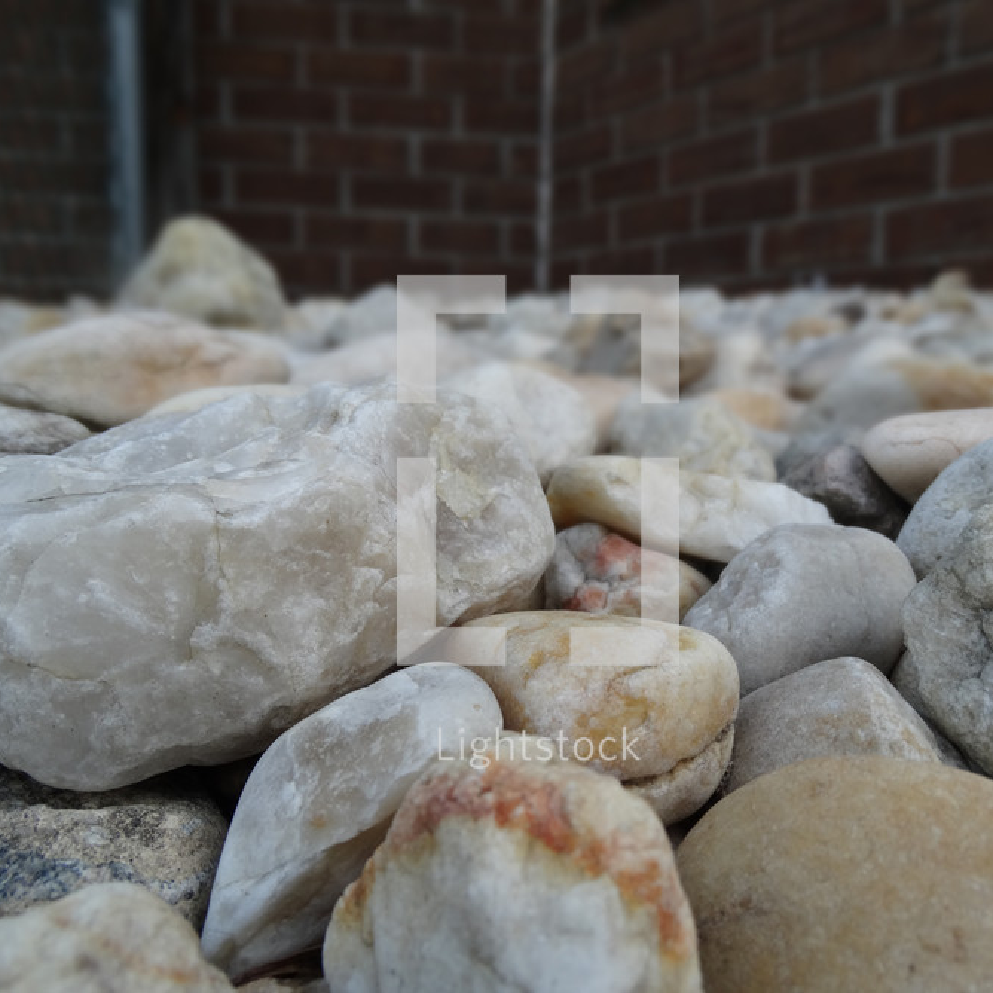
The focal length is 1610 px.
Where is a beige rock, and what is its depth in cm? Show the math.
Location: (622, 697)
Edges: (467, 626), (729, 751)
Span in pixels = sqrt((729 - 467)^2 + (751 - 626)^2) = 290 px
Real span: about 4.6 cm
Distance from the camera = focal length * real span / span in pixels = 1610 * 4.6 / 290 = 25.5 cm
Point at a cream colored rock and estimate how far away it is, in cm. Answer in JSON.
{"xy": [124, 366], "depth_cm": 38.2}
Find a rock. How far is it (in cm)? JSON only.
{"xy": [213, 577], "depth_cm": 25.0}
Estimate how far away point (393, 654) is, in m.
0.267
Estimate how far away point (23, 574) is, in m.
0.245
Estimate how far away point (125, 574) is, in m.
0.247
